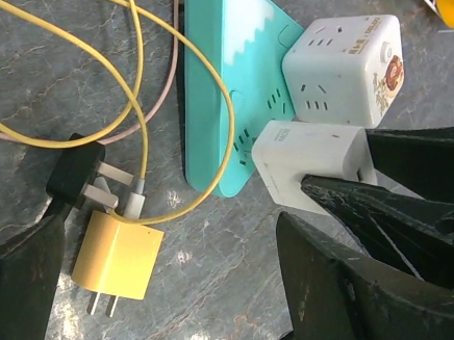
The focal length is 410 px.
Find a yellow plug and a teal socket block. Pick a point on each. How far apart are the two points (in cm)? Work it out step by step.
Yellow plug: pixel (119, 252), depth ≈ 22.3 cm
Teal socket block: pixel (244, 33), depth ≈ 24.4 cm
Offset in the image plane ≈ 14.6 cm
Depth offset = 24.4 − 22.3 = 2.1 cm
Total distance = √(offset in the image plane² + depth offset²) = √(14.6² + 2.1²) = 14.8 cm
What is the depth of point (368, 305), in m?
0.08
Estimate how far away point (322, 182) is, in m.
0.21
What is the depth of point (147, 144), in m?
0.24
